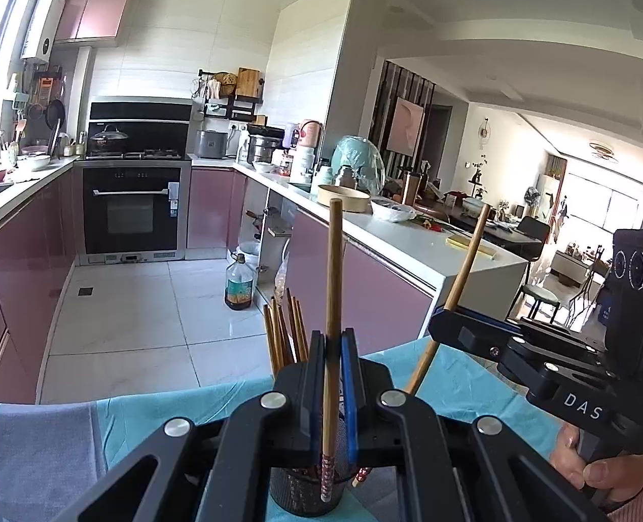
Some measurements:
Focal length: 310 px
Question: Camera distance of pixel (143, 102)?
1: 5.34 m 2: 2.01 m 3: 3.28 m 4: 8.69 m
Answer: 2

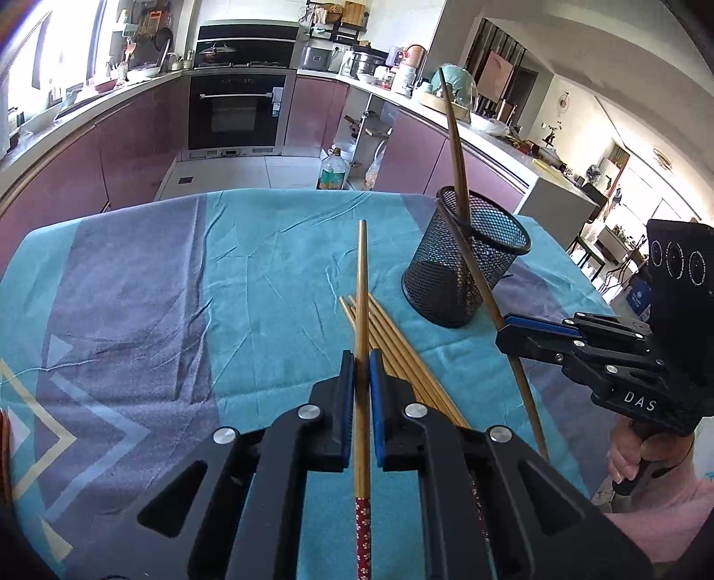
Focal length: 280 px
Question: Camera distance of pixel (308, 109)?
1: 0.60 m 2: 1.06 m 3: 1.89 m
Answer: 3

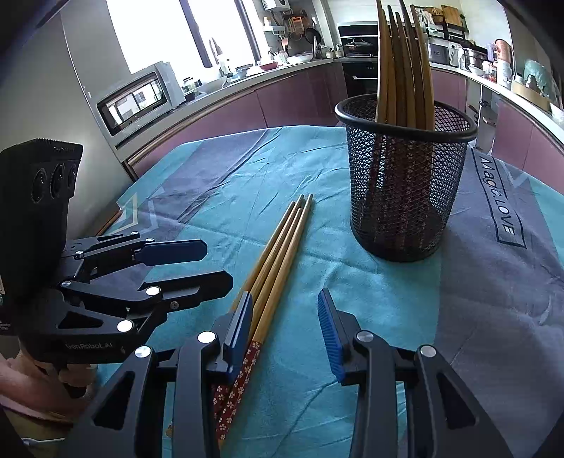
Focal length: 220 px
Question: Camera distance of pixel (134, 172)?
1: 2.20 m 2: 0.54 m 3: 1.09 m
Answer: 2

